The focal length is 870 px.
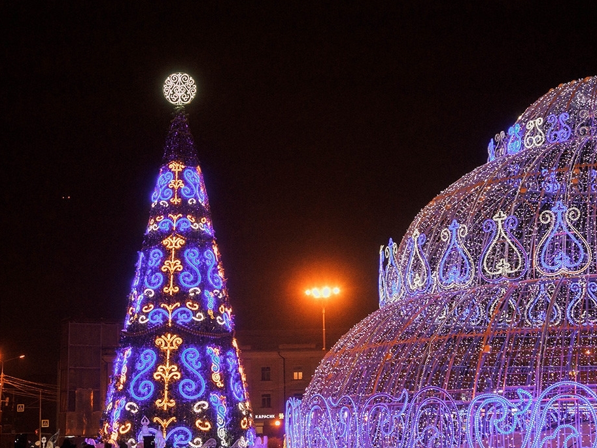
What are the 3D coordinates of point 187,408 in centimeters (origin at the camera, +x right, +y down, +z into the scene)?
(-240, 401, 1905)

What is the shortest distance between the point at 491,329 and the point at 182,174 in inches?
454

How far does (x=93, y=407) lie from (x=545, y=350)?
3346 cm

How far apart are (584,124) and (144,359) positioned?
36.4 feet

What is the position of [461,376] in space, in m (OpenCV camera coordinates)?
(2.19, 2.04, 11.65)

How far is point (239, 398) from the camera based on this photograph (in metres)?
20.0

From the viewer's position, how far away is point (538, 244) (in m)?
11.3

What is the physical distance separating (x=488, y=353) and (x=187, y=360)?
9751 millimetres

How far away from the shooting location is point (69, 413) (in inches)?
1547

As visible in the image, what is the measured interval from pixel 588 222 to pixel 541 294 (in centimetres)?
110

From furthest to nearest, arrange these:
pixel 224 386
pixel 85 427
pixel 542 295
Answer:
pixel 85 427 → pixel 224 386 → pixel 542 295

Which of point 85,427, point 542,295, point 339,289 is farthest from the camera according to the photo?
point 85,427

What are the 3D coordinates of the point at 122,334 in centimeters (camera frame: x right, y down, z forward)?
(-395, 248, 1974)

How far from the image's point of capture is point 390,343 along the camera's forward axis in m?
12.1

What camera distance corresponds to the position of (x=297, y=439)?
42.6ft

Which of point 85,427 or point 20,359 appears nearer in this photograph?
point 85,427

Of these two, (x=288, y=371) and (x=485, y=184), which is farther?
(x=288, y=371)

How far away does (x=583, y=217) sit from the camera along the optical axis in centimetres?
1118

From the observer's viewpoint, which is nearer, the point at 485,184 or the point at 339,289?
the point at 485,184

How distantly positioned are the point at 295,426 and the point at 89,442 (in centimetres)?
957

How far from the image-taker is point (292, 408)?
13.4 metres

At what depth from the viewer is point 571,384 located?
973 centimetres

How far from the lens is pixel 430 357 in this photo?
1213 centimetres
